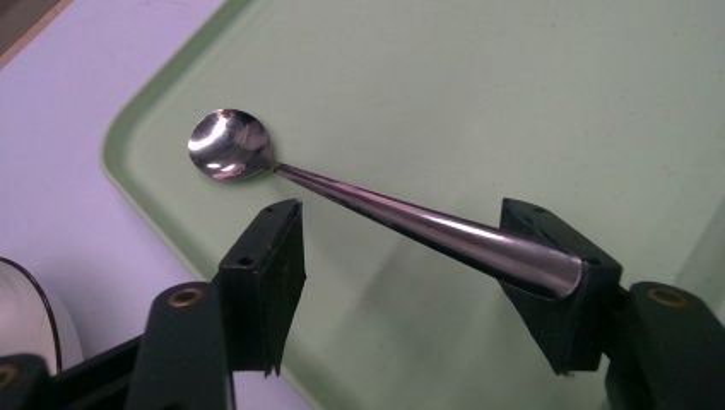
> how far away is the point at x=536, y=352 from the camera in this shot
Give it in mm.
111 mm.
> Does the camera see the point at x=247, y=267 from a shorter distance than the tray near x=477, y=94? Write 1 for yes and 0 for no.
1
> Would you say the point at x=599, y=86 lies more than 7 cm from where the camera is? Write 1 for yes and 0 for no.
1
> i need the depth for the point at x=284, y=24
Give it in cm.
Estimated at 21.2 cm.
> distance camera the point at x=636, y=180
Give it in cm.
Depth: 12.1 cm.
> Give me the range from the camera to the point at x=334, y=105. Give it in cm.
The depth is 17.6 cm.
